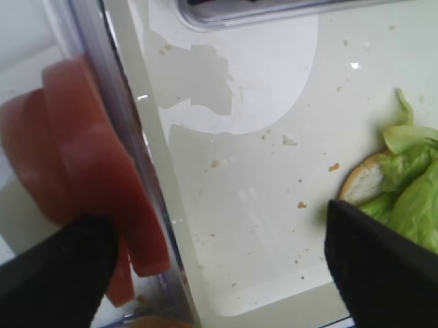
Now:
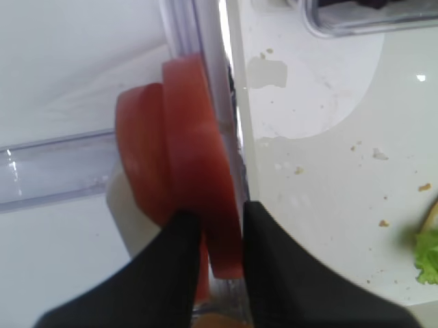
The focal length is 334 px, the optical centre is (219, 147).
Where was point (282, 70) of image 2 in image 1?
[184, 66]
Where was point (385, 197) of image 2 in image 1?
[300, 180]
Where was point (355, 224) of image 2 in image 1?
[276, 209]
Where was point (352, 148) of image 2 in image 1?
[263, 137]
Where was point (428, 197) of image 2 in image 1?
[338, 176]
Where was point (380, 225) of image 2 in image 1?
[298, 207]
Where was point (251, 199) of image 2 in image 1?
[171, 197]
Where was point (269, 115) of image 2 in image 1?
[178, 111]
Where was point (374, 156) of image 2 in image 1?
[284, 142]
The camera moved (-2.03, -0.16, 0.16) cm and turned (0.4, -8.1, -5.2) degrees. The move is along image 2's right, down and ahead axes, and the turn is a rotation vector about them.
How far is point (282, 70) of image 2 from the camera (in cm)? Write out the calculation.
Same point in image 1: (184, 66)
Lens distortion: small
Corrected for the turn = (184, 66) rotated by (-0.4, 8.1, 5.2) degrees = (239, 68)
Shift in x = 239 - 282 = -43 px
Pixels from centre = 239 - 219 = 20 px
Depth = (focal length * move right - pixels from centre * move ahead) / shift = (334 * (-2.03) - 20 * 0.16) / (-43) = (-678.02 - 3.2) / (-43) = -681.22 / (-43) = 15.8 cm
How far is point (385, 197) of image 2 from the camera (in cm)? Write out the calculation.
Same point in image 1: (300, 180)
Lens distortion: small
Corrected for the turn = (300, 180) rotated by (-0.4, 8.1, 5.2) degrees = (348, 194)
Shift in x = 348 - 385 = -37 px
Pixels from centre = 348 - 219 = 129 px
Depth = (focal length * move right - pixels from centre * move ahead) / shift = (334 * (-2.03) - 129 * 0.16) / (-37) = (-678.02 - 20.64) / (-37) = -698.66 / (-37) = 18.9 cm
